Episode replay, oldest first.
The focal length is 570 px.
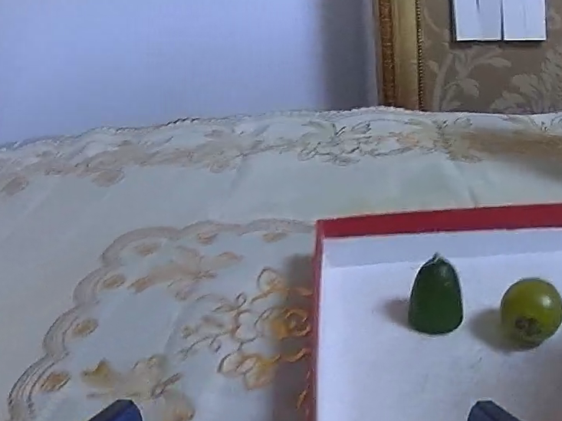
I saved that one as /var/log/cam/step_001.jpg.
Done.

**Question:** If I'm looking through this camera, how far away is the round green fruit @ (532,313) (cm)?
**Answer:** About 27.4 centimetres.

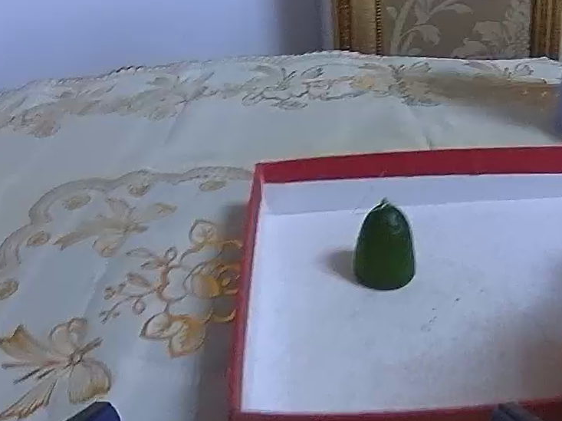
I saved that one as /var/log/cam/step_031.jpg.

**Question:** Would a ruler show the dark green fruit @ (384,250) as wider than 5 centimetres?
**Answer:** No.

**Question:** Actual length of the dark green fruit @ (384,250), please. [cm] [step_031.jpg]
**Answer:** About 4.4 centimetres.

